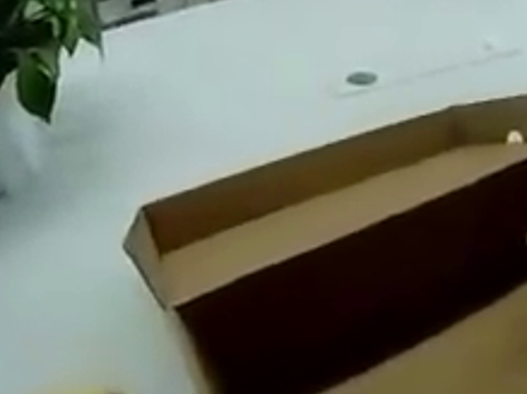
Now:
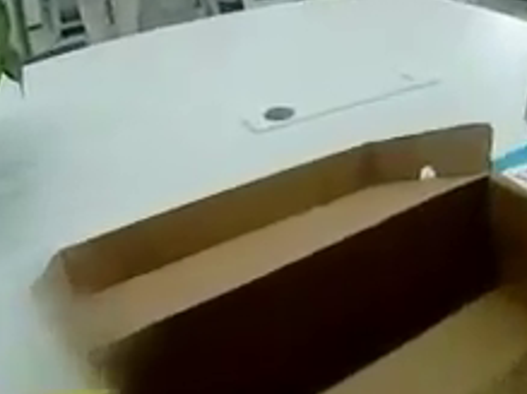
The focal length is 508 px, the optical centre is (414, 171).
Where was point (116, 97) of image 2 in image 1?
[196, 61]
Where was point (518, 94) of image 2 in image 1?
out of view
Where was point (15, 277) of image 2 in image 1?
[98, 232]
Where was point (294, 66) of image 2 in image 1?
[375, 32]
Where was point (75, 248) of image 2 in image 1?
[158, 204]
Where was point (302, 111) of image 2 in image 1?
[385, 76]
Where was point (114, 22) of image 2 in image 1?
out of view
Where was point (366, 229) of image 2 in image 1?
[460, 188]
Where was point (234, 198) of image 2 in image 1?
[322, 158]
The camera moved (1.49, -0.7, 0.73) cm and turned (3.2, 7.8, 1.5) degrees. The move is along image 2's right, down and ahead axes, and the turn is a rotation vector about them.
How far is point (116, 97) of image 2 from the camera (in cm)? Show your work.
In image 1: (196, 61)
Lens distortion: too large to triangulate
Estimated depth: about 66.8 cm
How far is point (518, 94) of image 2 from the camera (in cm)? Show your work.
In image 1: out of view, so can't triangulate
Estimated depth: about 72.6 cm
